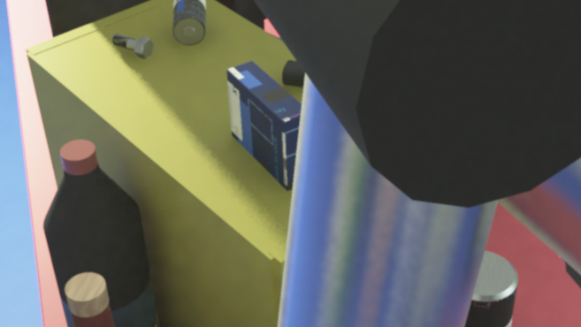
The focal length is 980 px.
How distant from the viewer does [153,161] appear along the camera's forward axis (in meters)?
0.84

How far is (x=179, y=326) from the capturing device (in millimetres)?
966

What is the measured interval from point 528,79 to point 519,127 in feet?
0.06

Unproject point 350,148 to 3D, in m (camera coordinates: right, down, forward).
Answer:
(0.020, -0.005, 0.328)

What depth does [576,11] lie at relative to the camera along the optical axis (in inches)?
11.08

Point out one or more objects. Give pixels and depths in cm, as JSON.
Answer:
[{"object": "box", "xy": [264, 120], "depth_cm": 79.3}, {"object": "bolt", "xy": [134, 44], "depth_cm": 97.3}, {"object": "bottle", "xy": [104, 247], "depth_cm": 85.8}, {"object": "battery", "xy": [189, 17], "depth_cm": 97.4}]

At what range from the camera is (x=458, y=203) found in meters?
0.31

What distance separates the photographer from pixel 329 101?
0.31 metres

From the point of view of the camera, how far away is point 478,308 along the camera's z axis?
0.97 metres

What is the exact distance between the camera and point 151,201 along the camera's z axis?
0.89 metres

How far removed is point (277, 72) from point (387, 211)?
0.62m

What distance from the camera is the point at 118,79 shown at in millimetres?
948

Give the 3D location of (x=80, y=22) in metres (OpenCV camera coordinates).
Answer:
(-0.263, -0.177, 1.229)
